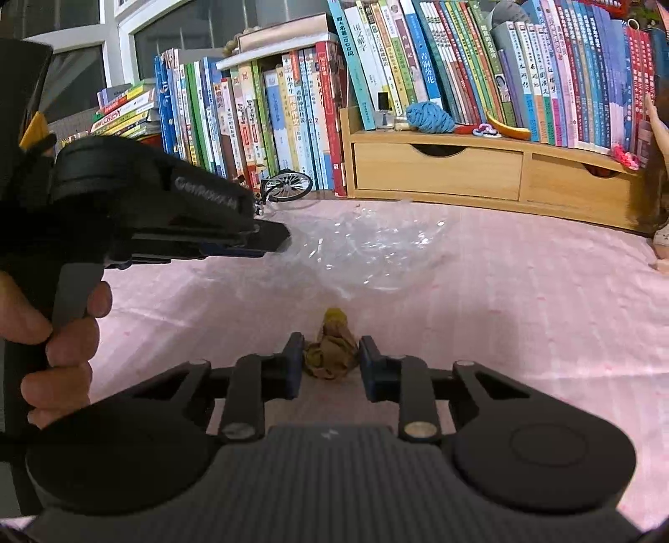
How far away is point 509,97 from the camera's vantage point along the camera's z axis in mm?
344

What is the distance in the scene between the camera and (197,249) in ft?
0.487

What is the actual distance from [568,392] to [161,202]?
0.721 feet

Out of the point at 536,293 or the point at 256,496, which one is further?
the point at 536,293

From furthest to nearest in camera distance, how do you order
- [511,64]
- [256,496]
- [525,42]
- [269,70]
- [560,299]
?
1. [269,70]
2. [511,64]
3. [525,42]
4. [560,299]
5. [256,496]

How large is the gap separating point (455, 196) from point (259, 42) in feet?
1.287

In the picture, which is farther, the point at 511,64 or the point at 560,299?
the point at 511,64

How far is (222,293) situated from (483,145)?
350mm

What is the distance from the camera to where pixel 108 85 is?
646 mm

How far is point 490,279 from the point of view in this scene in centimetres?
23.2

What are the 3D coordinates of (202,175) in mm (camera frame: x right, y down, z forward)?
(-48, -34, 106)

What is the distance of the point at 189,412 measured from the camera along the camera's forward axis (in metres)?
0.063

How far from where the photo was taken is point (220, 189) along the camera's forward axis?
0.380 feet

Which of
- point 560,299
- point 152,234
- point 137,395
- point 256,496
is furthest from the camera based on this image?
point 560,299

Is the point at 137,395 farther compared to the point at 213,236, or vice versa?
the point at 213,236

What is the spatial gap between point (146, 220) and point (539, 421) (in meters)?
0.132

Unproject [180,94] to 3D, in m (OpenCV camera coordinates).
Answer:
(-0.268, -0.306, 0.445)

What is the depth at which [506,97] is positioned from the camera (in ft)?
1.136

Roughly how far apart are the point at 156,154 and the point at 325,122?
0.394 m

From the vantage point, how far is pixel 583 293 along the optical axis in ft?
0.644

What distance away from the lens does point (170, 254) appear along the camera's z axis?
0.465 feet

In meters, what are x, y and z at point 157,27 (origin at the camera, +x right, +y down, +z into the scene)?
(-0.516, -0.714, 0.608)

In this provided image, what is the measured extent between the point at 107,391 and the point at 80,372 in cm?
10.6
